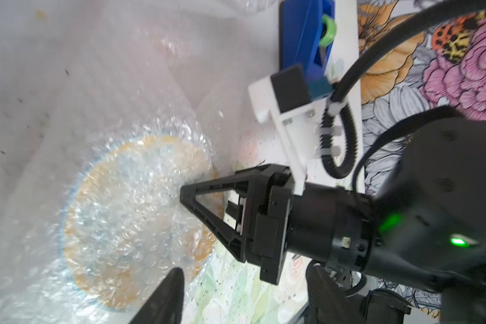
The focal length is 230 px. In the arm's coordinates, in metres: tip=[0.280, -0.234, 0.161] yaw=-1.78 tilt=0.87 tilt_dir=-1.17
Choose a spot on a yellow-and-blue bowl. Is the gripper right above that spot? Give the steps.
Yellow-and-blue bowl: pixel (139, 223)
Where the gripper would land: (139, 216)
Gap right in the picture: about 0.000 m
Gap up in the picture: about -0.006 m
Picture right, in the arm's axes = (cos(yaw), sin(yaw)) = (cos(-1.78), sin(-1.78)) = (-0.208, -0.978)
Picture up, in the arm's axes = (-sin(yaw), cos(yaw)) = (0.978, -0.208)
Move = gap right * picture right + gap up * picture up = 0.000 * (-0.208, -0.978) + (-0.006) * (0.978, -0.208) = (-0.006, 0.001) m
Target = tip + move = (0.280, -0.234) + (-0.006, 0.001) = (0.274, -0.233) m
Length of the move = sqrt((-0.006)^2 + 0.001^2) = 0.006 m
Lined up (within 0.02 m)? 0.006 < 0.02, so yes
